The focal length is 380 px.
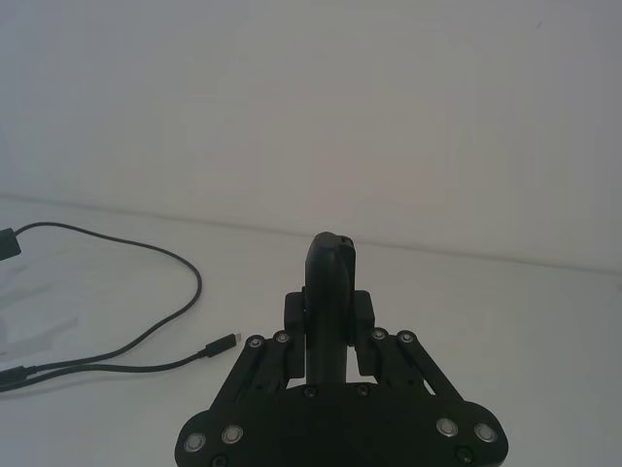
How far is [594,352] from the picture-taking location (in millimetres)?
387

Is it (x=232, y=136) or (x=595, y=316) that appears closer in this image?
(x=595, y=316)

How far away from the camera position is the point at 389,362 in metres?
0.135

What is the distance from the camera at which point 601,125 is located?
465mm

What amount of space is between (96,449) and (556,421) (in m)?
0.363

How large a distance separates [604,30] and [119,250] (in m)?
0.657

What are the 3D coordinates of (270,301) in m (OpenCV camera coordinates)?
(-0.050, 0.080, 0.454)

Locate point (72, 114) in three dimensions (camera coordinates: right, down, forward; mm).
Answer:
(-400, -198, 629)

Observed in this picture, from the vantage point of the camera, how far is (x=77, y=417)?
30.3cm

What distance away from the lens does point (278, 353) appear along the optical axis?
0.141 meters

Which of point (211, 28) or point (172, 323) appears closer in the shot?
point (172, 323)

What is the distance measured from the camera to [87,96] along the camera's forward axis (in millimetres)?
609

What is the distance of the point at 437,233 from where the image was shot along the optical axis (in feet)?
1.917

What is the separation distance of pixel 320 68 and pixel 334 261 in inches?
17.29

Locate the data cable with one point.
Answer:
(198,281)

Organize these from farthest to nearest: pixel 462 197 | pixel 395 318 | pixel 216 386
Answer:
1. pixel 462 197
2. pixel 395 318
3. pixel 216 386

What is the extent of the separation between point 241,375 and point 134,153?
0.608 m

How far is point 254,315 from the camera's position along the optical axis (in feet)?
1.396
